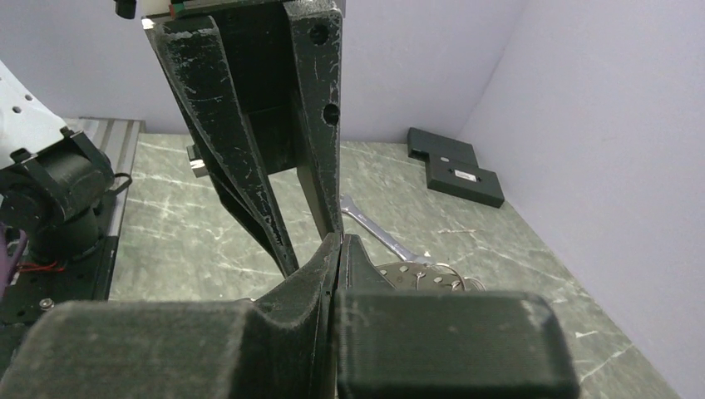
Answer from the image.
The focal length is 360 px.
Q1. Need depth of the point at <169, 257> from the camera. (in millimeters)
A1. about 458mm

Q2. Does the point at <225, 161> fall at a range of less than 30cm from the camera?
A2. yes

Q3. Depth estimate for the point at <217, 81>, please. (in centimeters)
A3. about 13.1cm

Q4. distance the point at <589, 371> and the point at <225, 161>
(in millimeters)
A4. about 566mm

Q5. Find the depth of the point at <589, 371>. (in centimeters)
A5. about 49.0cm

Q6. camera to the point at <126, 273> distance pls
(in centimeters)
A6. about 42.8cm

